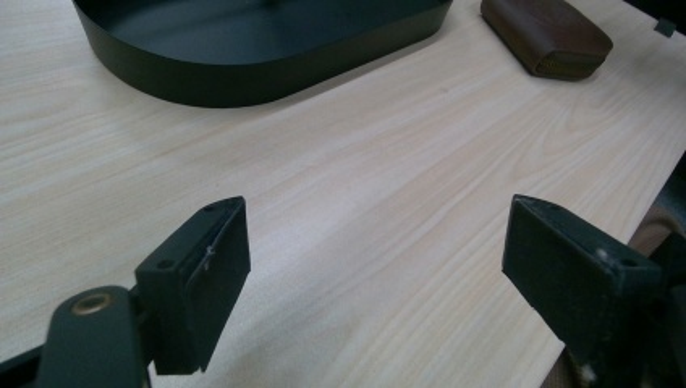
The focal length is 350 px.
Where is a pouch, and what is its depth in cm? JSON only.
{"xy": [546, 36], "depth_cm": 28.1}
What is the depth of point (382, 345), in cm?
14.6
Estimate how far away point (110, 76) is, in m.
0.194
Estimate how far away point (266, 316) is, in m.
0.143
